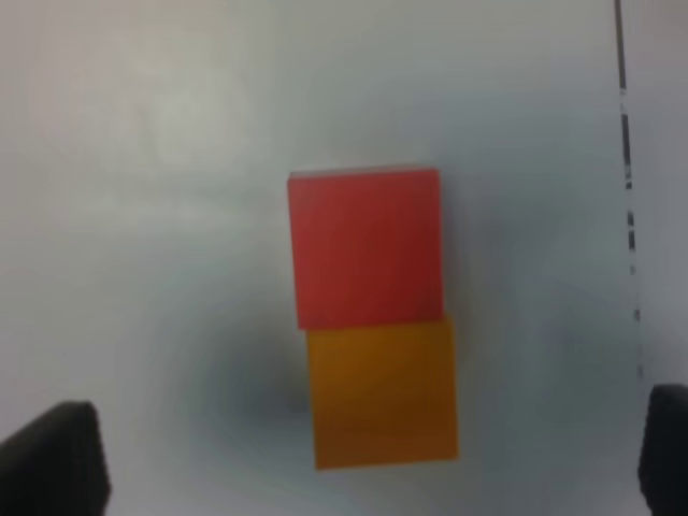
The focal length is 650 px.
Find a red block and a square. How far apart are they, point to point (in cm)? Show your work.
Red block: pixel (367, 241), depth ≈ 17.3 cm
Square: pixel (383, 391), depth ≈ 17.3 cm
Gap across the image ≈ 4.0 cm
Depth gap = 17.3 - 17.3 = 0.0 cm
Total distance = √(gap across the image² + depth gap²) = √(4.0² + 0.0²) = 4.0 cm
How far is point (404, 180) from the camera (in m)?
0.17
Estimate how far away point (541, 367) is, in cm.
22.7
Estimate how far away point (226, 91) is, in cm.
20.2
